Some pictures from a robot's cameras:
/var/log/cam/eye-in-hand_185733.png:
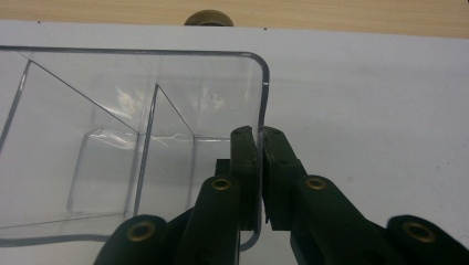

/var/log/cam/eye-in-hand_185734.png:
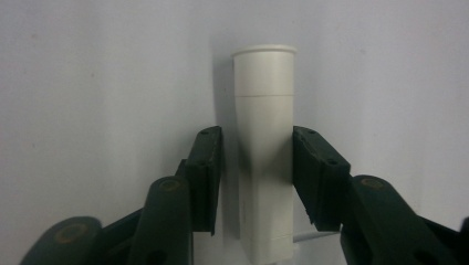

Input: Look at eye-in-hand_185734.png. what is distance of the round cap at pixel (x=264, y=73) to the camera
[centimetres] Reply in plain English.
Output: From where the picture was taken, the round cap at pixel (x=264, y=73) is about 8.3 cm away.
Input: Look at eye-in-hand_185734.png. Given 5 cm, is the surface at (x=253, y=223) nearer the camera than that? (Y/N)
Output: N
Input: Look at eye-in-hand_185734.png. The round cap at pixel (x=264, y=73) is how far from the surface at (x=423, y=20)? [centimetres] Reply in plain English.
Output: Measured in 3D, the distance from the surface at (x=423, y=20) to the round cap at pixel (x=264, y=73) is 11.6 cm.
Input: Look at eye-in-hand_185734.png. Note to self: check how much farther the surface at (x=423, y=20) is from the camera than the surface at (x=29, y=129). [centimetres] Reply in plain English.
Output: The camera's distance to the surface at (x=423, y=20) is greater than its distance to the surface at (x=29, y=129) by 4.6 cm.
